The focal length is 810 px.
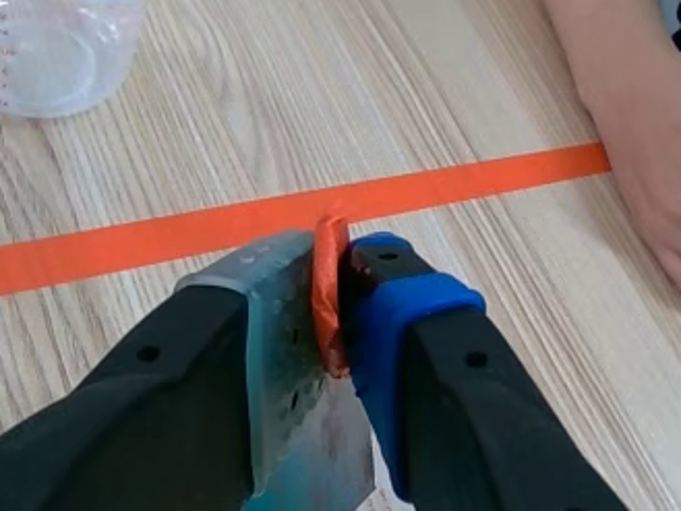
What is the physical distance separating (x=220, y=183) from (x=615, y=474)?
210 mm

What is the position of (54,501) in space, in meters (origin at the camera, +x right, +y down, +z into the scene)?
(-0.023, 0.020, 0.068)

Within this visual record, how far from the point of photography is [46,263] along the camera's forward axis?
30.7cm

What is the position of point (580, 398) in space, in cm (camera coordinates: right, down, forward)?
(10.7, 6.4, 35.4)

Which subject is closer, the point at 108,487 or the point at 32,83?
the point at 108,487

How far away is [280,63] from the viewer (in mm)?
400

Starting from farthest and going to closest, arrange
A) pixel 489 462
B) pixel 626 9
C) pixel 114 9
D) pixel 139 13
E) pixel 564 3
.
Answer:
pixel 564 3
pixel 626 9
pixel 139 13
pixel 114 9
pixel 489 462

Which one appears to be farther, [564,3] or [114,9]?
[564,3]

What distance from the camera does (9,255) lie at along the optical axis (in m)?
0.30

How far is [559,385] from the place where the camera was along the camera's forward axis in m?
0.35

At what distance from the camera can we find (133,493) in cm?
7.9

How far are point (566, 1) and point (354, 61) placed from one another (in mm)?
144

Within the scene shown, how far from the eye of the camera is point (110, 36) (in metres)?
0.30

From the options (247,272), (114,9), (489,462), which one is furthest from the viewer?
(114,9)

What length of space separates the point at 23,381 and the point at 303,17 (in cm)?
23.4

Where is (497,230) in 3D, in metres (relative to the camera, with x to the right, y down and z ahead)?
(0.077, -0.012, 0.389)

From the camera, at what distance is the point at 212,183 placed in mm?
350

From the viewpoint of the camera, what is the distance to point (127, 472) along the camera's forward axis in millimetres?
78

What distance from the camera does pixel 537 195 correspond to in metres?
0.41

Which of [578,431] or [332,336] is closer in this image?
[332,336]

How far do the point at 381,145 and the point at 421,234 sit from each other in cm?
5.1

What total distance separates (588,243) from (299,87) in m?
0.17

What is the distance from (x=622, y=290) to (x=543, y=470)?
1.142 ft
